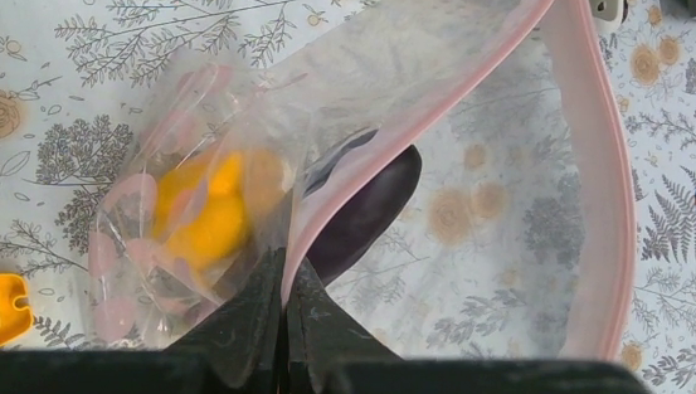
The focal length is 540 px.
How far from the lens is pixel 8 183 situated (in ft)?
0.997

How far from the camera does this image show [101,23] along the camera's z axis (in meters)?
0.332

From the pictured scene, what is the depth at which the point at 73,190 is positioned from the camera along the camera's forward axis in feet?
1.051

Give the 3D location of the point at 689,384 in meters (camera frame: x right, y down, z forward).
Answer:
(0.337, 0.187, 0.571)

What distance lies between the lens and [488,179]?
468 millimetres

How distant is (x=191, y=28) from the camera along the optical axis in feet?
1.178

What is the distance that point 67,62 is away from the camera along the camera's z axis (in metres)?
0.322

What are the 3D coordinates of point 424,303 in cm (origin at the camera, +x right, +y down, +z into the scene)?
(5.9, 8.4, 43.4)

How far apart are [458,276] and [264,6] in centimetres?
25.9

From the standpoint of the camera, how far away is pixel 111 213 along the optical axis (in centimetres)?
32.3

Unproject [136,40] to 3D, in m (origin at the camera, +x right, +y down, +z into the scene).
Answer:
(-0.139, -0.103, 0.342)

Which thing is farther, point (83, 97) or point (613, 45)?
point (613, 45)

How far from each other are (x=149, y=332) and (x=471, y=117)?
30.4 cm

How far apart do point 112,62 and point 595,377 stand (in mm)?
356

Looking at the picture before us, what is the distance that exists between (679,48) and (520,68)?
0.216m

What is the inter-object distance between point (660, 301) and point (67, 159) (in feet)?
1.798

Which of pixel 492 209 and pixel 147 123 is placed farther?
pixel 492 209

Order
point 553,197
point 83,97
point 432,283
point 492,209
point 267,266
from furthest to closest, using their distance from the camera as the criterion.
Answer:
point 553,197
point 492,209
point 432,283
point 83,97
point 267,266

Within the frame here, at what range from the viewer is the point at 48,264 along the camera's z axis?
1.024 feet

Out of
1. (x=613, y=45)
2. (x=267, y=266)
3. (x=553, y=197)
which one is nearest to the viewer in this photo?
(x=267, y=266)

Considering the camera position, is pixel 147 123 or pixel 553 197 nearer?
pixel 147 123

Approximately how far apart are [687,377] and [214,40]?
1.822 feet

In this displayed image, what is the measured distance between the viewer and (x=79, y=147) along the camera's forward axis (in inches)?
12.71
